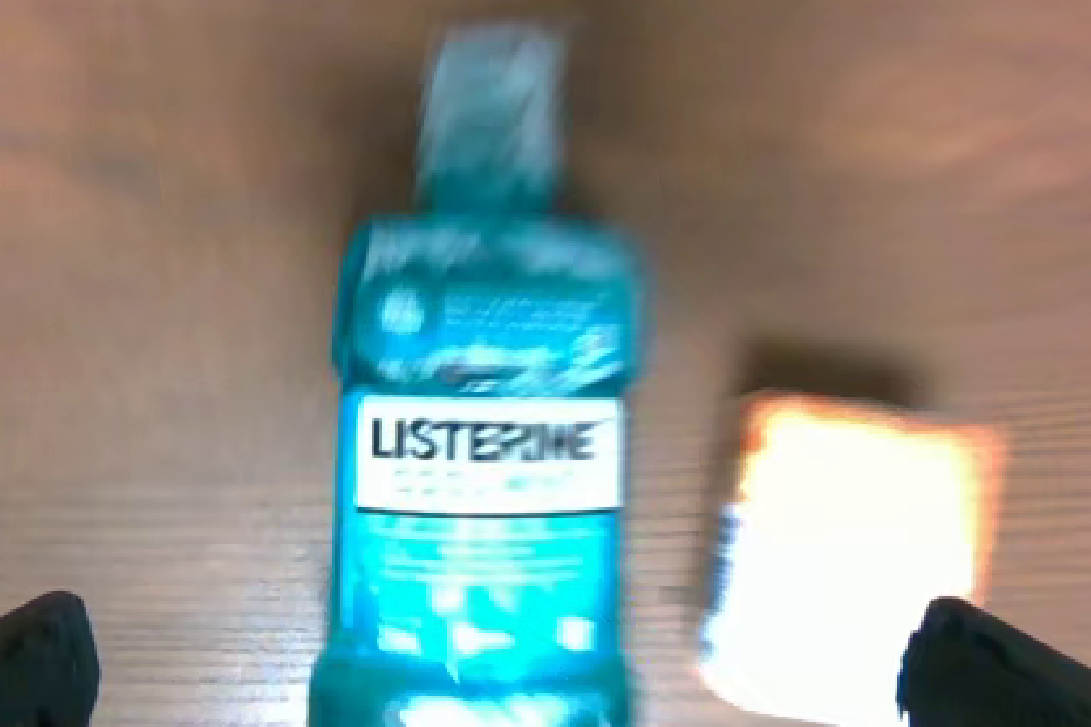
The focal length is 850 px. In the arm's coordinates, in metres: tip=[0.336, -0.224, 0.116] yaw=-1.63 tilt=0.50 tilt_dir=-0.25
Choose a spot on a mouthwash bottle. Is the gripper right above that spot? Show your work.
Mouthwash bottle: pixel (469, 683)
Where the gripper would land: (452, 536)
Error right in the picture ≈ 0.004 m
Error up in the picture ≈ -0.027 m
Picture right, in the arm's axes = (cos(yaw), sin(yaw)) = (cos(-1.63), sin(-1.63)) = (-0.059, -0.998)
Picture up, in the arm's axes = (-sin(yaw), cos(yaw)) = (0.998, -0.059)
Move = error right × picture right + error up × picture up = 0.004 × (-0.059, -0.998) + (-0.027) × (0.998, -0.059) = (-0.027, -0.002) m
New position = tip + move = (0.336, -0.224) + (-0.027, -0.002) = (0.309, -0.226) m
Distance to move = √((-0.027)² + (-0.002)²) = 0.027 m
Lined up (within 0.02 m)? 0.027 ≥ 0.02, so no
